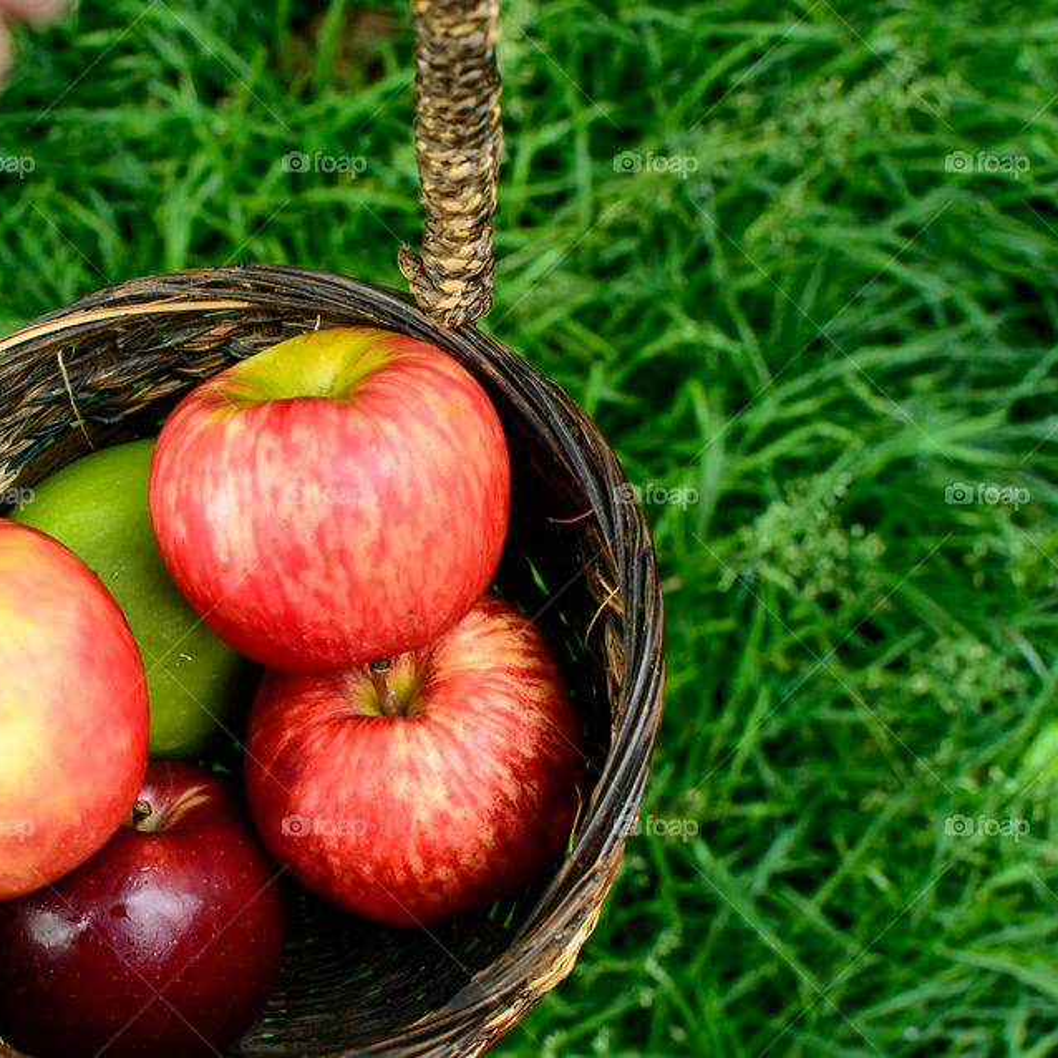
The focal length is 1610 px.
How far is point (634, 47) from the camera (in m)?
0.475
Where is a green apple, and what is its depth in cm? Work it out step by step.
Location: (143, 592)
Edges: (77, 463), (213, 735)
Size in the image = √((213 - 77)² + (735 - 463)²) = 304 px
Actual size ≈ 6.8 cm
Depth = focal length · actual size / size in the image = 1610 · 6.8 / 304 = 36.0 cm
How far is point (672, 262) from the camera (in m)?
0.458
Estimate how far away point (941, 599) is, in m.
0.441
